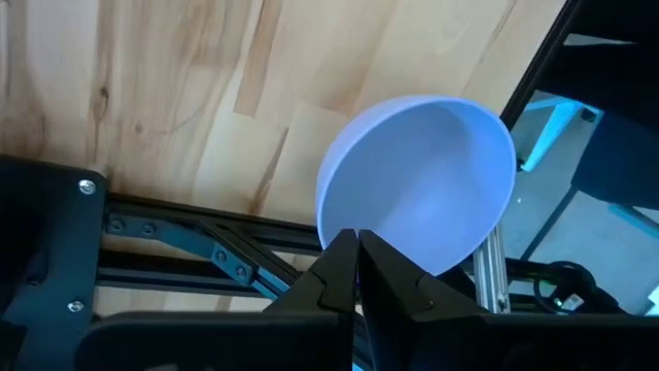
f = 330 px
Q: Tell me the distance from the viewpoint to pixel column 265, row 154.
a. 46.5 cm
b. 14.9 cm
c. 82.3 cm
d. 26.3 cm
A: d
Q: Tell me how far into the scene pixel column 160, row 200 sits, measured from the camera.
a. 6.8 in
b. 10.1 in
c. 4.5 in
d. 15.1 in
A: b
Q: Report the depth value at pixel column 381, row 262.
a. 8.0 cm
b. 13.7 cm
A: a
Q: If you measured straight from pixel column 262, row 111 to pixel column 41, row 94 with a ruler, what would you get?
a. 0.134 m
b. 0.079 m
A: a
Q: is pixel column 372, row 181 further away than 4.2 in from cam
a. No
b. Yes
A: b
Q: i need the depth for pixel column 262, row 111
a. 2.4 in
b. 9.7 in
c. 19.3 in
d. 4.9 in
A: b
